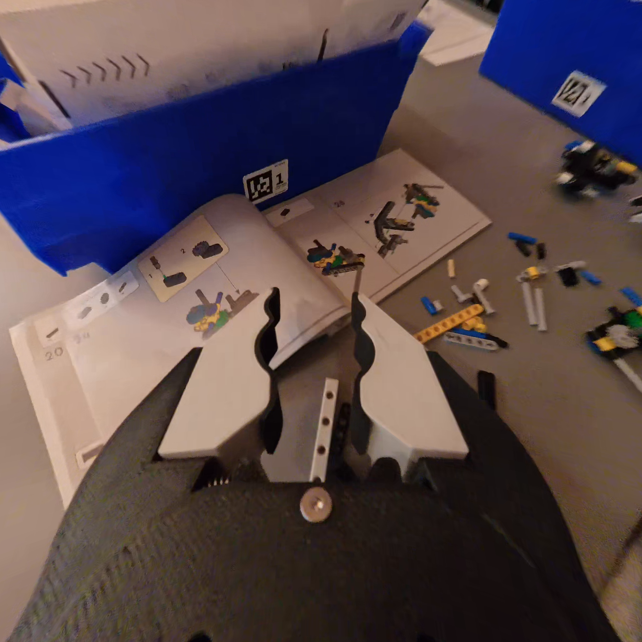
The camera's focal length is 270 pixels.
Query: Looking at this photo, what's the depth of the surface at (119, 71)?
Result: 117 mm.
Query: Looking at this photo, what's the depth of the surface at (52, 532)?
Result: 140 mm.
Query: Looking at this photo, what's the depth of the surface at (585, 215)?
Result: 275 mm.
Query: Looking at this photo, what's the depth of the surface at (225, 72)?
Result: 141 mm.
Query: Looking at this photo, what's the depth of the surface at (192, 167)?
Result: 166 mm.
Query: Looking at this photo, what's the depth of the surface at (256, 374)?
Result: 83 mm.
